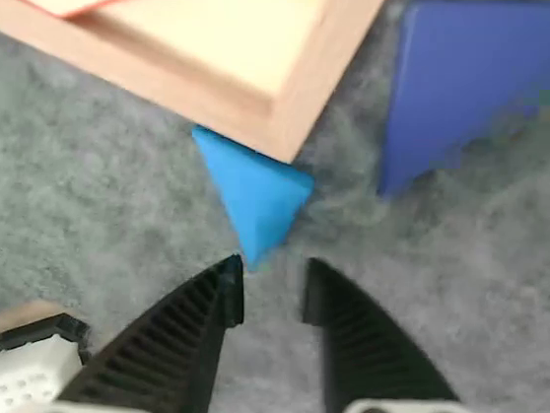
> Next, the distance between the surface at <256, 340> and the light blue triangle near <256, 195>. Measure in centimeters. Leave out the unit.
7.1
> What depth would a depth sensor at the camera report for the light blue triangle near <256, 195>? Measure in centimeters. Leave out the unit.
12.4
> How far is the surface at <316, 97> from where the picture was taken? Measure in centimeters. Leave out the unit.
10.8
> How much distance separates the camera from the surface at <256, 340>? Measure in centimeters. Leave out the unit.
17.0
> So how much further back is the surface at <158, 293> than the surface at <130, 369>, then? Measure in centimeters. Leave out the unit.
7.7
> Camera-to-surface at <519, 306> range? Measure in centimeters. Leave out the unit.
14.8
